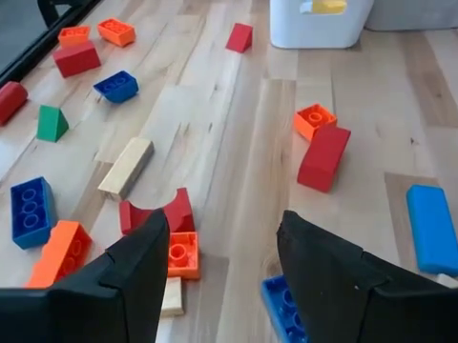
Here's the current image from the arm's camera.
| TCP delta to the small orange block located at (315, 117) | right: 12 cm, up: 0 cm, forward: 23 cm |
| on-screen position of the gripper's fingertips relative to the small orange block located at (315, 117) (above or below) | below |
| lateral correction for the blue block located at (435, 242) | right |
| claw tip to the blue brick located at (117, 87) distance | 33 cm |
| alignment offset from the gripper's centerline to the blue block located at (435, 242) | right: 17 cm, down: 7 cm |
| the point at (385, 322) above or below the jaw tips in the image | below |
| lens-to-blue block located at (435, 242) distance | 23 cm |
